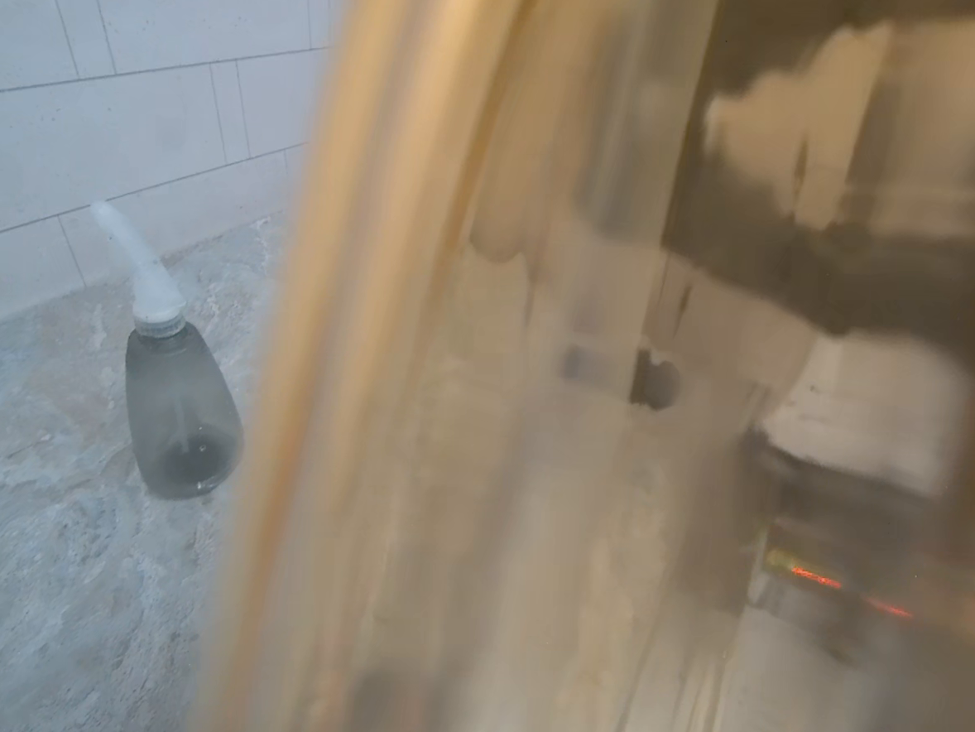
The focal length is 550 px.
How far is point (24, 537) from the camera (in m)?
0.418
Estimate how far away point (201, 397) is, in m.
0.457
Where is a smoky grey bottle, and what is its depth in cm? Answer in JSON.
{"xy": [182, 410], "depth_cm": 45.1}
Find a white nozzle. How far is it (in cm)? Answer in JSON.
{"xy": [136, 262], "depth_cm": 39.7}
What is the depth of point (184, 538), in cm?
44.5
